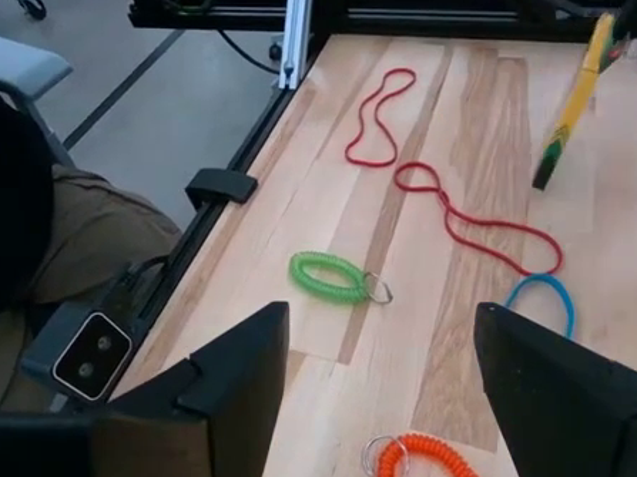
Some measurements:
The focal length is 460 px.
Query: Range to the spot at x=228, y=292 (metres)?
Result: 0.332
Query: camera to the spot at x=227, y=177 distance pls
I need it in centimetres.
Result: 39.4
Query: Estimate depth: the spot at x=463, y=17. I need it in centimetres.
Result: 47.8
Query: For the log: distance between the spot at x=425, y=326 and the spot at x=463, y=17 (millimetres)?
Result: 354
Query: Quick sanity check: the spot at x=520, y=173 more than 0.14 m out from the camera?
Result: yes
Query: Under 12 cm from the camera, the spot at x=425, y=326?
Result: no
